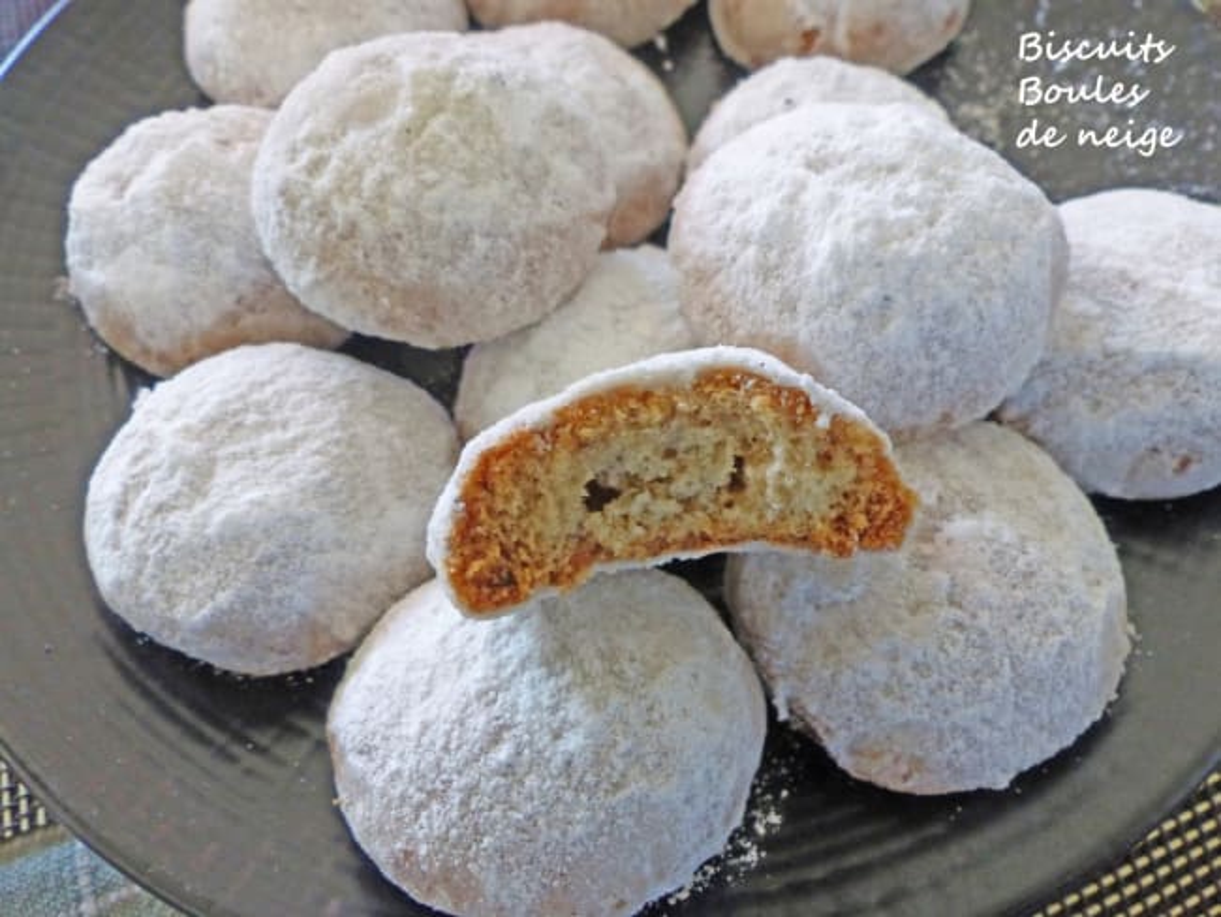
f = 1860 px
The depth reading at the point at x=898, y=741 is 190 mm.
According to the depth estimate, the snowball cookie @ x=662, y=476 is 172 mm from the camera.
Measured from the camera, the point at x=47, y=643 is 202 mm away.
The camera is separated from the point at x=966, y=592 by 191 mm.
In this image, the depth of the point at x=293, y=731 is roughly 199 mm.
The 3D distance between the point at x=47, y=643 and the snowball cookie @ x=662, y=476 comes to 74 mm.
